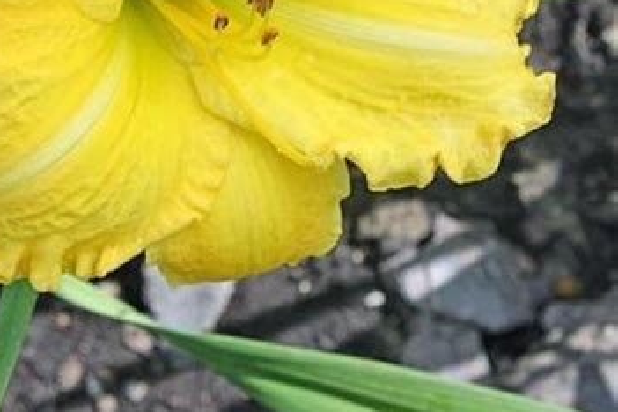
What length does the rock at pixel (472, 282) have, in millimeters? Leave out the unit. 48
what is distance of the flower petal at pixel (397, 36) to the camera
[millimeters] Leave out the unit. 496
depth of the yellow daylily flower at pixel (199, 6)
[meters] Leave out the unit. 0.503
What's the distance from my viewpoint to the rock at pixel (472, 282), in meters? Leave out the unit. 0.718
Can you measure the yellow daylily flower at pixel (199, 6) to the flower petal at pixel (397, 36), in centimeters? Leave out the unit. 4.2
